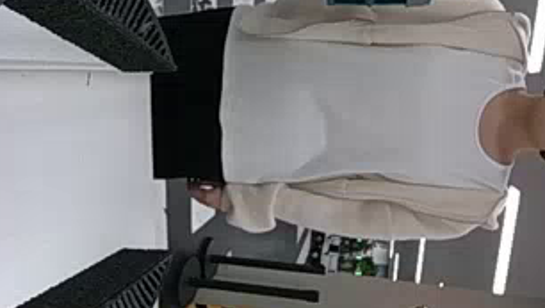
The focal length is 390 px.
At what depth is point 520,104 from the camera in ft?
2.233

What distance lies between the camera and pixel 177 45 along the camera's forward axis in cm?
83.8

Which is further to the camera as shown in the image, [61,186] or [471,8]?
[471,8]

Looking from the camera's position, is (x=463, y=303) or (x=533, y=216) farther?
(x=533, y=216)

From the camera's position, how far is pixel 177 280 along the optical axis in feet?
8.160

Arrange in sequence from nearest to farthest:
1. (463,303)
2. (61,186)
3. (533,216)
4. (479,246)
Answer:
1. (61,186)
2. (463,303)
3. (533,216)
4. (479,246)

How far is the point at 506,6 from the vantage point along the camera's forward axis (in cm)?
446.5

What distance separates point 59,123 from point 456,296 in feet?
9.973

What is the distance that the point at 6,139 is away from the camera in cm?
40.0

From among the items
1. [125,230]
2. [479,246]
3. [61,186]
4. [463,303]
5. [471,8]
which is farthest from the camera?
[479,246]

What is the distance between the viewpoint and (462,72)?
0.697 metres

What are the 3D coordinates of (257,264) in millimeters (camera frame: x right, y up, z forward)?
(-107, -823, 2884)

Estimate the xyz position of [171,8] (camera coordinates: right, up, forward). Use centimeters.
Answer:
(-54.4, 80.1, 217.5)

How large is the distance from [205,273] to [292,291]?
0.770 metres

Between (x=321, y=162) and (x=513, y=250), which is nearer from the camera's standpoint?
(x=321, y=162)

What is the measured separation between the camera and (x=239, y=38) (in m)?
0.788

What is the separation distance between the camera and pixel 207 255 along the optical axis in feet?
9.504

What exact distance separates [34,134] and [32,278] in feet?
0.519

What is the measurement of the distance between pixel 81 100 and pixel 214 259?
2.614 m

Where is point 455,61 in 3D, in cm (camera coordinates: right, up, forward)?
(34.2, 17.4, 69.6)

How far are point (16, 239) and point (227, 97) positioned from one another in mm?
450

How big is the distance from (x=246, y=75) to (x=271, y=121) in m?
0.105

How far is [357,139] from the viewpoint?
0.733m
